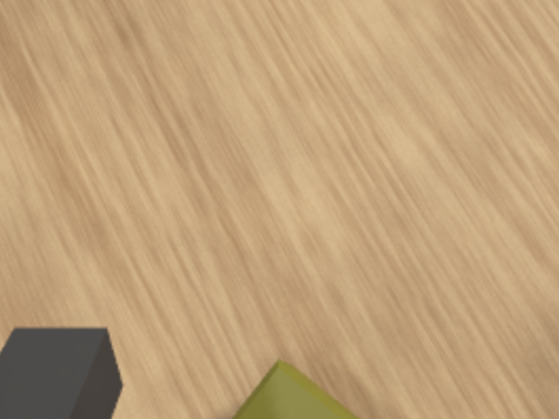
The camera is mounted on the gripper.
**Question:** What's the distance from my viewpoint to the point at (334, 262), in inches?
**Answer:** Depth: 7.0in.

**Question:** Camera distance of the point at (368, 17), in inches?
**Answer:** The depth is 7.6in.

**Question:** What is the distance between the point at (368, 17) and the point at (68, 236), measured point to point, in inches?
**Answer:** My estimate is 3.7in.

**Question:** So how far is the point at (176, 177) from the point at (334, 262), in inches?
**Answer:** That's roughly 1.8in.

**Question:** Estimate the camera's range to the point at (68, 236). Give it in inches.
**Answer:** That's 7.4in.

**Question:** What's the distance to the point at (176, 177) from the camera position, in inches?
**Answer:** Estimated at 7.4in.

